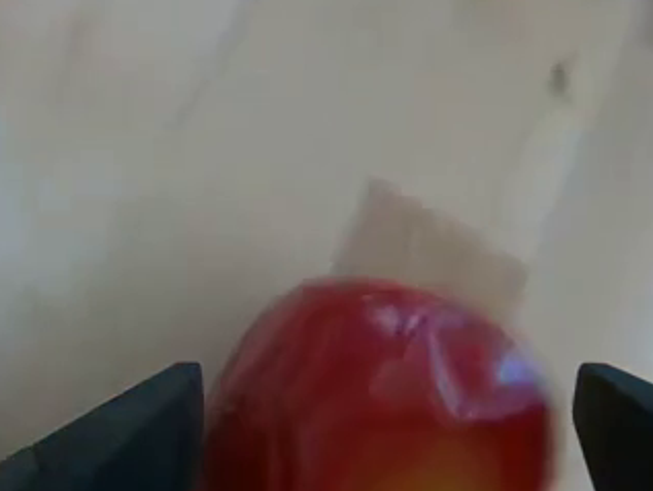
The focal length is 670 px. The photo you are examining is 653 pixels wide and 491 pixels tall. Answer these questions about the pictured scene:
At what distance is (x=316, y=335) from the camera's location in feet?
0.35

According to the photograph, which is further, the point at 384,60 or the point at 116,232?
the point at 384,60

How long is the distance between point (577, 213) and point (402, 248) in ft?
0.16

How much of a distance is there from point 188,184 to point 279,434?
0.202ft

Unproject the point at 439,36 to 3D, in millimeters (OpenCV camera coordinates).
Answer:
(27, -50, 162)

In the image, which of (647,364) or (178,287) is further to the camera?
(647,364)

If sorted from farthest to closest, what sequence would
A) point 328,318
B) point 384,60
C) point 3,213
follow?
point 384,60
point 3,213
point 328,318

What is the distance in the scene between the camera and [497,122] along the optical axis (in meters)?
0.16

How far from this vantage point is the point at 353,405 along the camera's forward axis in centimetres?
9.9

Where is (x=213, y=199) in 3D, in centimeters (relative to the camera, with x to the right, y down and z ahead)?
(-2.4, -1.0, 14.3)

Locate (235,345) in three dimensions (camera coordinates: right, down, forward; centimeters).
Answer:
(-1.9, 2.1, 14.1)

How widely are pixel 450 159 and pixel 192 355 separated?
0.245ft

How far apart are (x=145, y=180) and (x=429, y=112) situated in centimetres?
6.7

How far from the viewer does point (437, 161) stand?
158 mm

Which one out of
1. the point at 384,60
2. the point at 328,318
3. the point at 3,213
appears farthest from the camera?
the point at 384,60

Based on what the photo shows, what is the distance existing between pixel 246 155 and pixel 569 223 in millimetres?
82

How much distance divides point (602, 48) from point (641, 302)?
6.7 centimetres

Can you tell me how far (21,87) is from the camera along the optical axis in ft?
0.44

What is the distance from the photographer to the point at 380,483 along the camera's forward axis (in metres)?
0.10

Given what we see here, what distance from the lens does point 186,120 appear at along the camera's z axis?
143 mm

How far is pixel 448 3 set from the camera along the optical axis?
163 millimetres

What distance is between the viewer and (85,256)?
13.5cm
